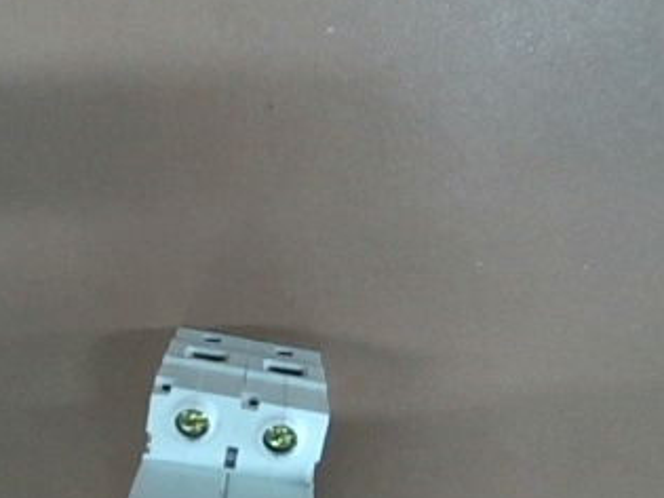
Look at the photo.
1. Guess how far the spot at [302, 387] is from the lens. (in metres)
0.18 m
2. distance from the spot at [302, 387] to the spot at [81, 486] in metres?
0.07 m
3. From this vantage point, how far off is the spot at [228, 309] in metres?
0.20 m
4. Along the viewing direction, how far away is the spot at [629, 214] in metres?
0.20 m
